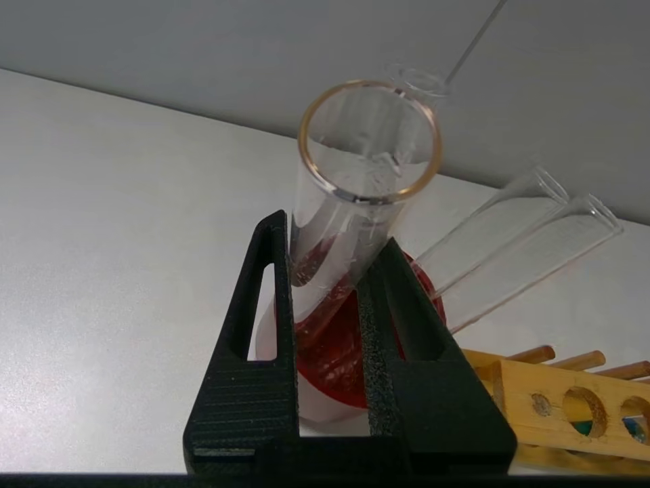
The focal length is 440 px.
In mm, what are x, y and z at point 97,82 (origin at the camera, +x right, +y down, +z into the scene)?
(-176, -125, 320)

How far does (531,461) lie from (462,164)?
226 millimetres

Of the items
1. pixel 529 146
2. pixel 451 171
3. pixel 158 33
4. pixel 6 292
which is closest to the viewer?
pixel 6 292

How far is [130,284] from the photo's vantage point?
0.263 meters

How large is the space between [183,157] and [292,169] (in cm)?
8.4

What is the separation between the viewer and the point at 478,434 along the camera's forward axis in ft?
0.231

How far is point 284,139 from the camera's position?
35.4cm

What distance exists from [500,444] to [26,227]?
0.292m

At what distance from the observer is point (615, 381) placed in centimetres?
22.3

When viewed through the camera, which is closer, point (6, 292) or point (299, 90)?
point (6, 292)

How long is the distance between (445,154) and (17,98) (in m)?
0.338

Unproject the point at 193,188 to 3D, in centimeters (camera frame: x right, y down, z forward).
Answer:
(-9.5, -4.1, 31.0)

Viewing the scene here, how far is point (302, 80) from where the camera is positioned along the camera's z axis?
31.6 cm

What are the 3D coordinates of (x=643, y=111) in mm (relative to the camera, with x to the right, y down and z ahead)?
(222, -93, 327)

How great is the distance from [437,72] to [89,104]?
0.845 feet

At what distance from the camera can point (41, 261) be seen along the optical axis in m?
0.253

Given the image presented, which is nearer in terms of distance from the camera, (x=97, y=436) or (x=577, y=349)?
(x=97, y=436)

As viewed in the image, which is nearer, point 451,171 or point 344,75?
point 344,75

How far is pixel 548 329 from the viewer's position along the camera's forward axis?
33.9 cm

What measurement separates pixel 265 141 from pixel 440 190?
15.1 cm

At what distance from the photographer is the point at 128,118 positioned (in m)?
0.321

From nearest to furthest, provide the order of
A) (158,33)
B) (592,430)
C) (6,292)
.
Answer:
1. (592,430)
2. (6,292)
3. (158,33)

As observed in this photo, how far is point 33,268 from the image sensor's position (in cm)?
25.0
